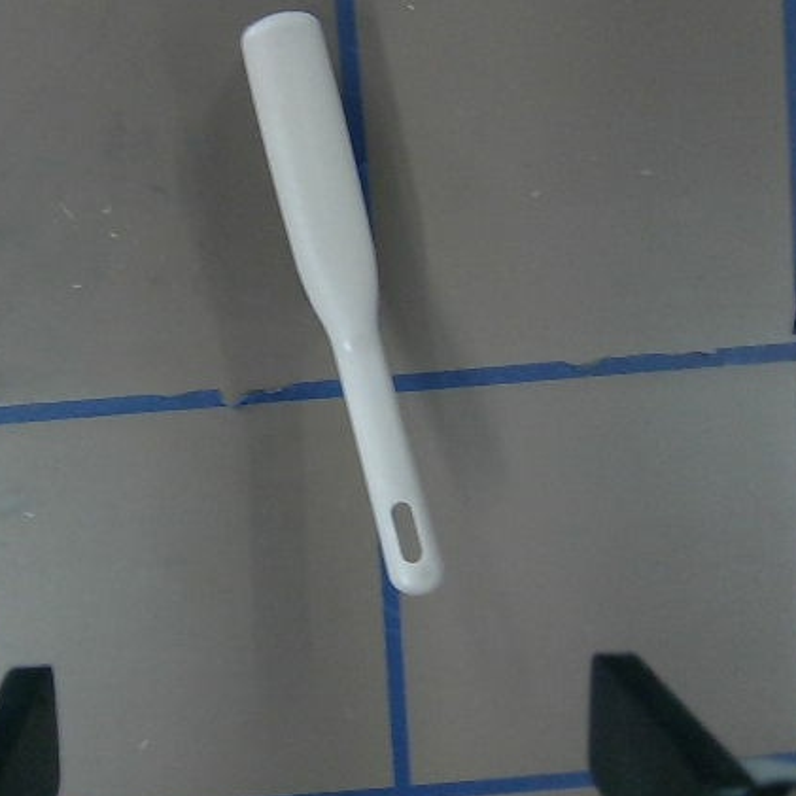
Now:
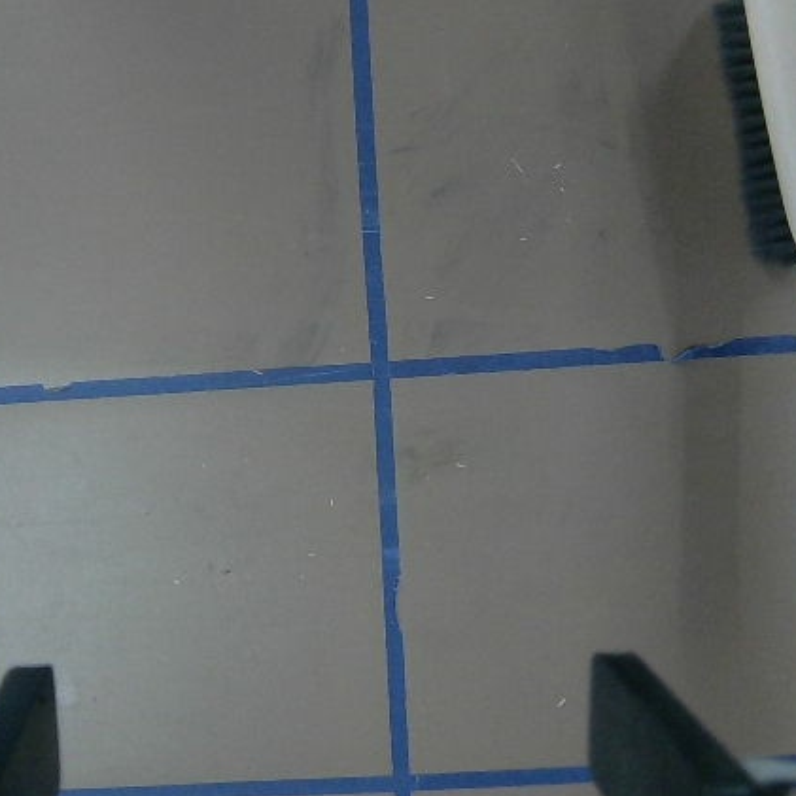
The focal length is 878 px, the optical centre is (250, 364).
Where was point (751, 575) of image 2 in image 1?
[323, 615]
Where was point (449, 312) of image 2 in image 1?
[7, 361]
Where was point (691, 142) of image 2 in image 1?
[240, 185]
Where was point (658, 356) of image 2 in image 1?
[220, 401]
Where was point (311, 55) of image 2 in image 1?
out of view
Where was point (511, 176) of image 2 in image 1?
[61, 221]
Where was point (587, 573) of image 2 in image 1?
[161, 617]
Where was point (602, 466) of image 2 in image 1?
[170, 511]
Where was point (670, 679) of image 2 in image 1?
[249, 718]
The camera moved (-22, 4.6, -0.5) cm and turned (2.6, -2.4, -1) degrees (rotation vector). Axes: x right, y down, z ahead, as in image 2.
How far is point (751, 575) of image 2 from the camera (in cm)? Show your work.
Match in image 1: (323, 615)
Lens distortion: small
Without the rotation = (323, 615) rotated by (-2.6, 2.4, 1) degrees = (357, 661)
Shift in x = 357 - 751 = -394 px
Pixels from centre = 357 - 250 = 107 px
Depth = (focal length * move right - pixels from centre * move ahead) / shift = (878 * (-22) - 107 * (-0.5)) / (-394) = (-19316 - (-53.5)) / (-394) = -19262.5 / (-394) = 48.9 cm
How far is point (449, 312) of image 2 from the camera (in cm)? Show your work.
Match in image 1: (7, 361)
Lens distortion: small
Without the rotation = (7, 361) rotated by (-2.6, 2.4, 1) degrees = (46, 397)
Shift in x = 46 - 449 = -403 px
Pixels from centre = 46 - 250 = -204 px
Depth = (focal length * move right - pixels from centre * move ahead) / shift = (878 * (-22) - (-204) * (-0.5)) / (-403) = (-19316 - 102) / (-403) = -19418 / (-403) = 48.2 cm
